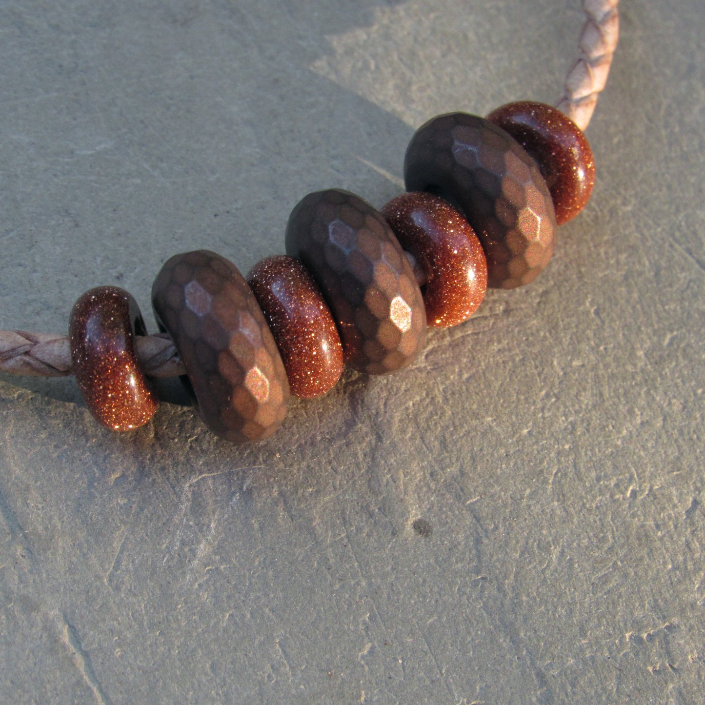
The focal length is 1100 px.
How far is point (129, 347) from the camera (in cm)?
10.4
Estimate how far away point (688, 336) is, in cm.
12.6
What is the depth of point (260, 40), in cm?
14.0
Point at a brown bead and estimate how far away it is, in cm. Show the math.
Pixel: (222, 345)
Edges: (181, 255), (263, 437)
Size in the image = sqrt((263 - 181)**2 + (437 - 255)**2) = 200 px
Physical size ~ 1.9 cm
Distance = focal length * physical size / size in the image = 1100 * 1.9 / 200 = 10.4 cm
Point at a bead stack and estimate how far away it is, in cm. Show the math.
Pixel: (344, 278)
Edges: (87, 405), (591, 154)
Size in the image = sqrt((591 - 87)**2 + (405 - 154)**2) = 563 px
Physical size ~ 5.5 cm
Distance = focal length * physical size / size in the image = 1100 * 5.5 / 563 = 10.7 cm
